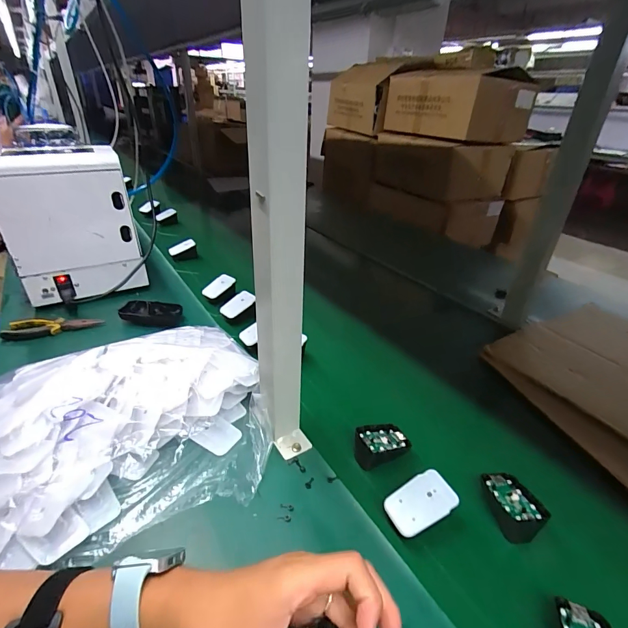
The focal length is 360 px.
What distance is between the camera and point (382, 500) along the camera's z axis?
1.278ft

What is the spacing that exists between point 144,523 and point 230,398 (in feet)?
0.563

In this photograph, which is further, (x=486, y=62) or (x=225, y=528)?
(x=486, y=62)

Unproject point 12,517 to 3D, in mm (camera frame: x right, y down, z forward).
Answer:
(-286, 193, 346)

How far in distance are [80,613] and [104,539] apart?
0.119 m

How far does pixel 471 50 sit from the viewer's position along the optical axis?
1.594 metres

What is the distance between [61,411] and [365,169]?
1.852m

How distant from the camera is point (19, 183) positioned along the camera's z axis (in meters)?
0.612

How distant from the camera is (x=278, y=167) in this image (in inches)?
47.47

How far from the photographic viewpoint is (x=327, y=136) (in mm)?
2043

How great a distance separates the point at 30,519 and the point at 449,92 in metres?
1.630

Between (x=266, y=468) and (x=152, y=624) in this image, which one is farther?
(x=266, y=468)

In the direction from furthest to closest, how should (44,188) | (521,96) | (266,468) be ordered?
1. (521,96)
2. (44,188)
3. (266,468)

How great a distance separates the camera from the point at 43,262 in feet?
2.230

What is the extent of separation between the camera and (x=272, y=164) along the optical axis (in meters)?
1.179

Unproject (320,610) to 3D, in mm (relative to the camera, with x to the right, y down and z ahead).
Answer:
(5, 209, 257)

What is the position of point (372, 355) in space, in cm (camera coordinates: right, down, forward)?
(10.3, 7.4, 63.9)

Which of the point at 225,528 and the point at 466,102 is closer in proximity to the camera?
the point at 225,528

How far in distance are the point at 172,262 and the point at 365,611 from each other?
90.6 centimetres

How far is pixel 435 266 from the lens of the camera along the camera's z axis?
1514 mm

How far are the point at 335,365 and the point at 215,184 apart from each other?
1508 mm

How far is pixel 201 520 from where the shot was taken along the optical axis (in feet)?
1.238

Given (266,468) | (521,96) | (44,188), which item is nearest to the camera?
(266,468)
